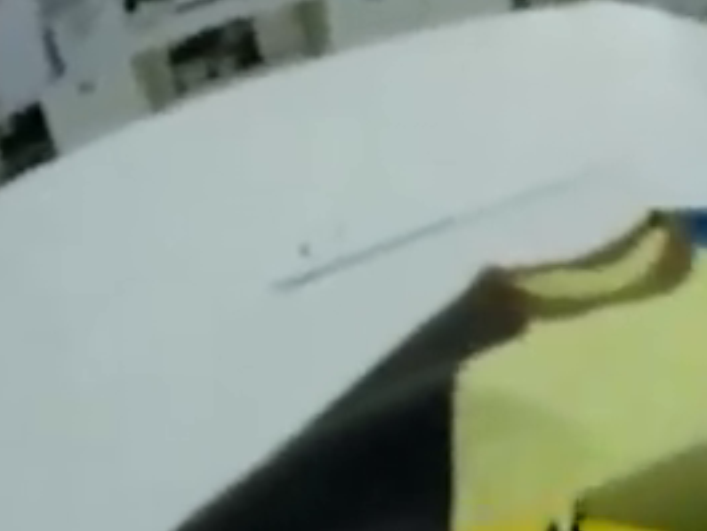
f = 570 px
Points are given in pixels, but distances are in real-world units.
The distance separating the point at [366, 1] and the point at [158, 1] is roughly 3624 mm.
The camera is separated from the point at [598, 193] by 363 mm.
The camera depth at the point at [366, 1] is 2050 mm.
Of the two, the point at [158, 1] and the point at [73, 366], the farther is the point at [158, 1].
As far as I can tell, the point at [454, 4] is 2127 mm from the camera.
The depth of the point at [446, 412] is 216 mm.
